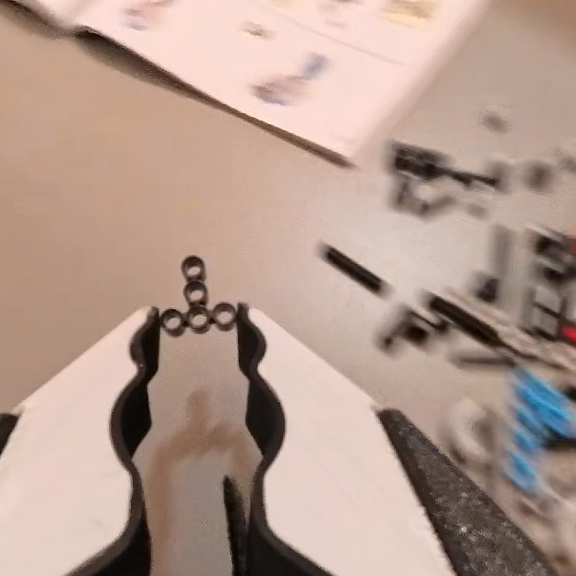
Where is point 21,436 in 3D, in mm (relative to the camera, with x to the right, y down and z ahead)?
(-47, 26, 78)

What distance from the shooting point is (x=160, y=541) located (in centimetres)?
16.7

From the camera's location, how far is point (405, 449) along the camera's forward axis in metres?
0.087

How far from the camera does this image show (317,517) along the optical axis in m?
0.071

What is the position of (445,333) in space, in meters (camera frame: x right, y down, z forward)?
(0.057, 0.019, 0.200)

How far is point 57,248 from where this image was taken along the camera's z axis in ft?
0.746

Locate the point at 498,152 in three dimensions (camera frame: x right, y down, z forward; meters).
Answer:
(0.084, -0.053, 0.236)

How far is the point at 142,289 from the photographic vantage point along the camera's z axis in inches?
8.49

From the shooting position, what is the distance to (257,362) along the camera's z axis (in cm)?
11.6

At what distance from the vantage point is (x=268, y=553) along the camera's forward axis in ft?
0.217

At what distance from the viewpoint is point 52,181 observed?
246 millimetres

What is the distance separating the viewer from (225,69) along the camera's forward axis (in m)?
0.264
